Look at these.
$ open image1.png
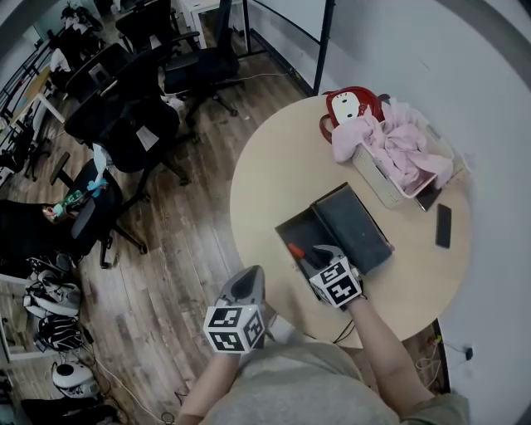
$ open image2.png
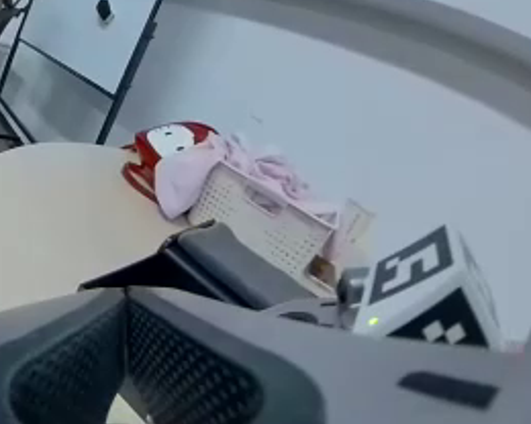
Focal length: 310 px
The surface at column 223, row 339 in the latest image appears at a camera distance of 8.5 cm.
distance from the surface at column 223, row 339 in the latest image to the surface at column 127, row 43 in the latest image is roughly 114.9 cm
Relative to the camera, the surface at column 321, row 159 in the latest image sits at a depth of 102.6 cm.
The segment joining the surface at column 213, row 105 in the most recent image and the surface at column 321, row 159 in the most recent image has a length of 44.9 cm.
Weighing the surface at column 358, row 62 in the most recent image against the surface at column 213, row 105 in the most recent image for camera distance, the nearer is the surface at column 358, row 62 in the most recent image.
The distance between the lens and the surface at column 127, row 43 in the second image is 92.5 cm.
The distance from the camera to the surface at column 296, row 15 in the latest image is 99.6 cm.
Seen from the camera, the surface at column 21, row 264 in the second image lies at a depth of 25.8 cm.
